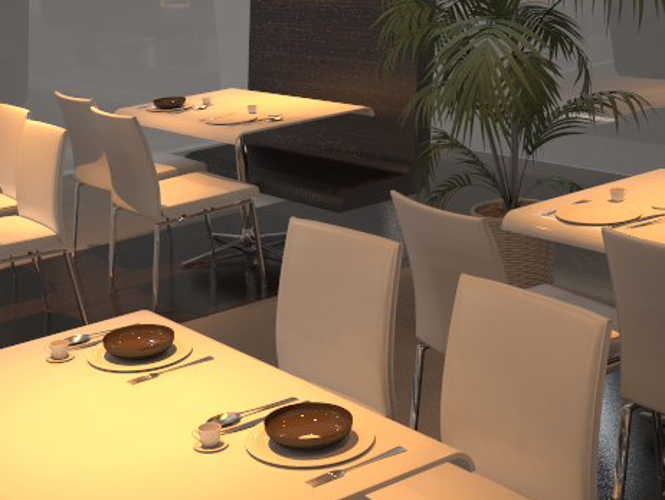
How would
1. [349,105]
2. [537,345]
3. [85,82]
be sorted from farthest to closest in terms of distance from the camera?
[85,82] → [349,105] → [537,345]

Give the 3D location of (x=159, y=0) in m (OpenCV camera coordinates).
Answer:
(-1.16, -1.67, 8.39)

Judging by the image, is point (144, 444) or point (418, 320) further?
point (418, 320)

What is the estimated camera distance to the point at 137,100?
8435 millimetres

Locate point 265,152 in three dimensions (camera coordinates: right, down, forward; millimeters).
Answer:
(-356, -520, 6764)

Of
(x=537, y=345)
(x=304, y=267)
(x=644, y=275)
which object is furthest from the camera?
(x=304, y=267)

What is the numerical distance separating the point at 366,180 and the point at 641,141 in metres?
1.82

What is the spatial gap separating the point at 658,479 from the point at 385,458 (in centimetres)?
172

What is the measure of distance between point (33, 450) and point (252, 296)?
3.23 metres

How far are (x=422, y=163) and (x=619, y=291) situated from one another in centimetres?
257

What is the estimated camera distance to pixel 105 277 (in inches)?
240

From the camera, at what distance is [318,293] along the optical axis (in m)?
3.39

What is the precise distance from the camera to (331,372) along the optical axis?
339 centimetres

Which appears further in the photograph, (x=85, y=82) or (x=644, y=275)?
(x=85, y=82)

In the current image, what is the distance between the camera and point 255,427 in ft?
8.21

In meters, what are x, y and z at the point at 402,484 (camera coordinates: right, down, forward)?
(0.15, 0.50, 2.84)

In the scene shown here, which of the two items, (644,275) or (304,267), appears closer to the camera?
(644,275)

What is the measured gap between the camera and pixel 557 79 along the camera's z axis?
7332 millimetres

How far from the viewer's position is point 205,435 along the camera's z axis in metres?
2.42

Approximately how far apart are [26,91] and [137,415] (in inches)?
224

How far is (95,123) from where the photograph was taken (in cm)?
591

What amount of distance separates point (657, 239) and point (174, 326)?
1366 mm

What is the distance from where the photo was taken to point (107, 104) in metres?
8.30
